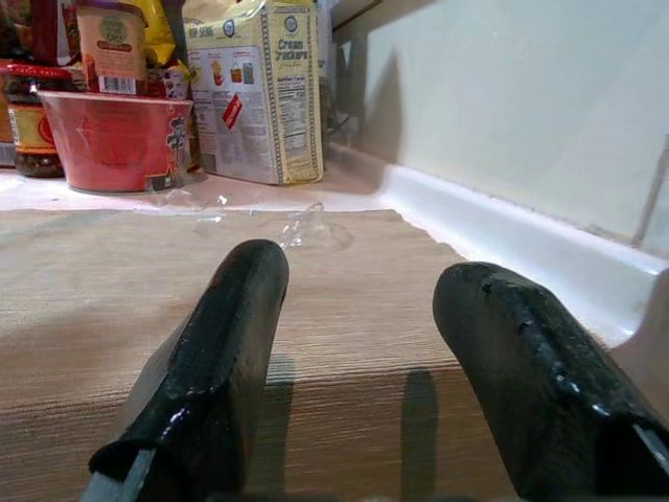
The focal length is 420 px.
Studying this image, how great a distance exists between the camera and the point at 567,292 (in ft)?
0.71

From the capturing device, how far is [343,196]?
1.502 ft

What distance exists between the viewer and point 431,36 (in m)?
0.37

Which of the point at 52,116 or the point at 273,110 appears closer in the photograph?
the point at 52,116

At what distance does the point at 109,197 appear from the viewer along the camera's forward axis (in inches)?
15.42

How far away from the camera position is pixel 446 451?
0.17m

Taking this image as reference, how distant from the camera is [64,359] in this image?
14.6cm

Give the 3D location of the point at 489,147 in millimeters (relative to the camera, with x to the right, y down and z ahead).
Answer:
(109, -68, 299)

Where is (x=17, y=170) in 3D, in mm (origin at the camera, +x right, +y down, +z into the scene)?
(-370, -86, 495)

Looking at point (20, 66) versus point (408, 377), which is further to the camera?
point (20, 66)

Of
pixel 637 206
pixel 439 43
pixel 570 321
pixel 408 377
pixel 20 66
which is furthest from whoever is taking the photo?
pixel 20 66

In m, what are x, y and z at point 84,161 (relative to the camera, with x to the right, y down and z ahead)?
(-0.231, -0.077, 0.392)

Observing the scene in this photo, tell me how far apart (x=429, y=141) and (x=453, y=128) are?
42 millimetres

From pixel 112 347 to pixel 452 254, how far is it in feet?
0.68

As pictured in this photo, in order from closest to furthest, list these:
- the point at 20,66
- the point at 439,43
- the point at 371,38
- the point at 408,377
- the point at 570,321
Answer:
the point at 570,321 → the point at 408,377 → the point at 439,43 → the point at 20,66 → the point at 371,38

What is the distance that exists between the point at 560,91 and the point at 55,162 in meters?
0.48

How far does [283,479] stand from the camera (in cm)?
15.9

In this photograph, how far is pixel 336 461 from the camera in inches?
6.38

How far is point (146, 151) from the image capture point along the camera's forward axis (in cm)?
40.3

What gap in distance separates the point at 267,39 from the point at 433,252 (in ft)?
0.96

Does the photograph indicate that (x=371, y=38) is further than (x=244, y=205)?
Yes

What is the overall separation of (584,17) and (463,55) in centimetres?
11.7

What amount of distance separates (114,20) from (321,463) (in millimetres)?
423
